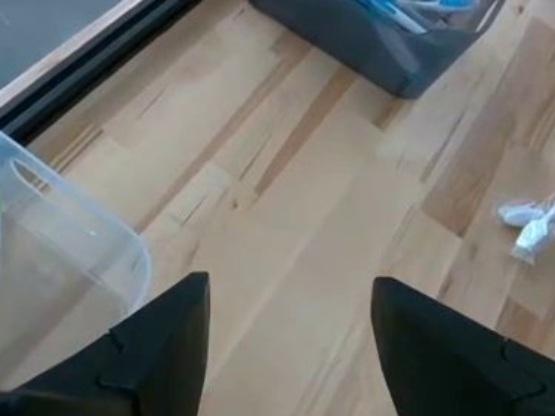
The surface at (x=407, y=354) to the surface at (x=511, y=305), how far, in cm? I get 28.6 centimetres.
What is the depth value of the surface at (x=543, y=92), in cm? 44.8 centimetres from the camera.
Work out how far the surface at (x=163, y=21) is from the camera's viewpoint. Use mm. Depth: 368 millimetres.
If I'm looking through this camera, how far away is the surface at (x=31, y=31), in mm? Maybe 1391 millimetres.
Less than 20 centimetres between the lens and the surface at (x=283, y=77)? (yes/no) no
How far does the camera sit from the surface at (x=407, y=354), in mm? The surface at (x=407, y=354) sits about 88 millimetres away.
